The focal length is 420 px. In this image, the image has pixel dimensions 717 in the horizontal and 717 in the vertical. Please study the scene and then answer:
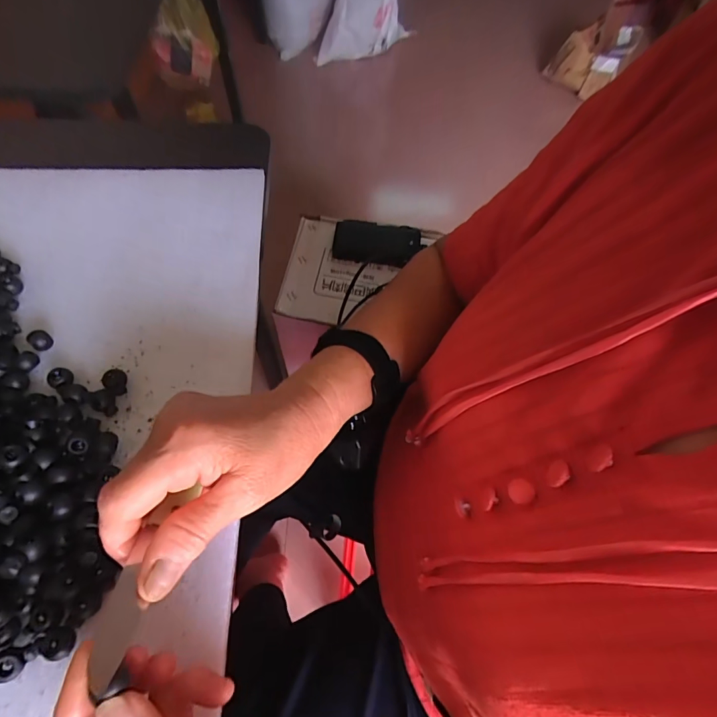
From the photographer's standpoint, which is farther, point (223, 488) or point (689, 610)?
point (223, 488)

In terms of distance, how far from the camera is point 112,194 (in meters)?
0.388

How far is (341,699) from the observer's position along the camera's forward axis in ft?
1.264

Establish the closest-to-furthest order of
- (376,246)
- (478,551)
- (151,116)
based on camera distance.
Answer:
(478,551) → (376,246) → (151,116)

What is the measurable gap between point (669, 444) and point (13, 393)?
1.249 ft

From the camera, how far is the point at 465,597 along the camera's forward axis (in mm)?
227

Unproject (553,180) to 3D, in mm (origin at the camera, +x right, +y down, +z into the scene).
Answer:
(112, -102, 243)

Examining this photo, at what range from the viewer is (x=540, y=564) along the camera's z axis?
19.3 cm

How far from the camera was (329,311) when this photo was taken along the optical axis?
72.2cm

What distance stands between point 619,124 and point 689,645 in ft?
0.731

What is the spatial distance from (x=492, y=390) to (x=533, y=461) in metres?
0.043

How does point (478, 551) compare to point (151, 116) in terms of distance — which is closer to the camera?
point (478, 551)

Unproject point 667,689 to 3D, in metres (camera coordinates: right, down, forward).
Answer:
(0.105, 0.112, 0.144)

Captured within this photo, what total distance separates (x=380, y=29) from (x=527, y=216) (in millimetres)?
2556

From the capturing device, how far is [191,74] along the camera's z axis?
1.065 metres

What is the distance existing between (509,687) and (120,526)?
19.1 centimetres

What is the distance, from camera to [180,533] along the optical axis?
0.207 m

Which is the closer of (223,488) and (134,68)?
(223,488)

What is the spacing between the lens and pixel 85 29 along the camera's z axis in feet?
2.745

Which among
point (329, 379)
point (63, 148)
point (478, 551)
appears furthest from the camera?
point (63, 148)

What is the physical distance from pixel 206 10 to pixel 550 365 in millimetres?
1171

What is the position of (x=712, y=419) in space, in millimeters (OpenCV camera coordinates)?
(132, 23, 158)

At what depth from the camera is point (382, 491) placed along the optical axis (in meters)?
0.399
